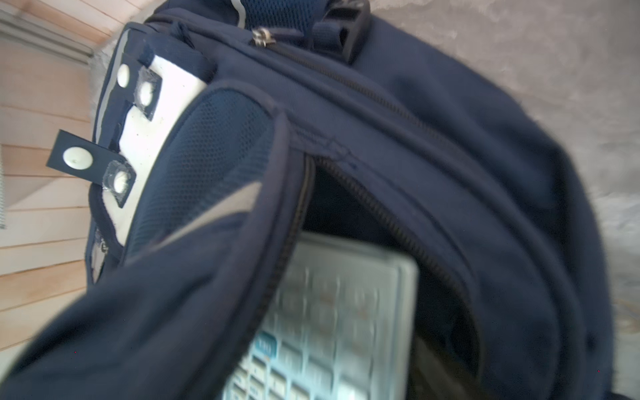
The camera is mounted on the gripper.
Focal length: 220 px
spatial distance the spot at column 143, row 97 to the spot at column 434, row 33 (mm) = 208
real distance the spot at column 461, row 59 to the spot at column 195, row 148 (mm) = 184
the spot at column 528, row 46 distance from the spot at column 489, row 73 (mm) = 22
